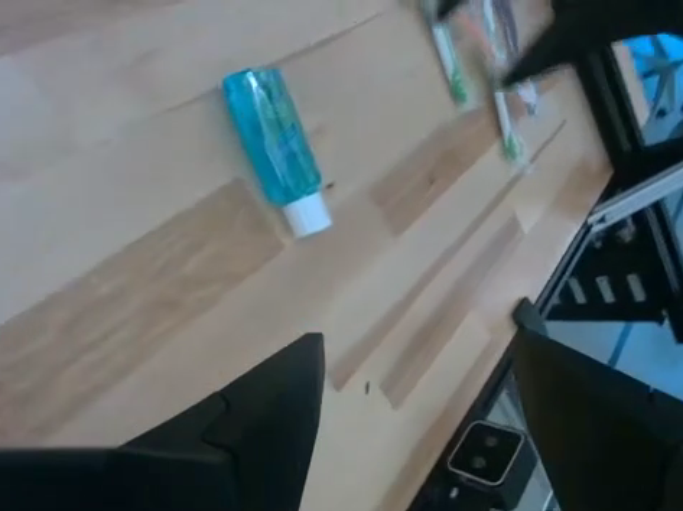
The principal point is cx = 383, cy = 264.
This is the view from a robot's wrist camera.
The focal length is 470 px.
from the fingertips to the blue bottle, what's the x, y, z offset in inches? axes are x right, y down, z forward. [-2.9, -4.1, 5.2]
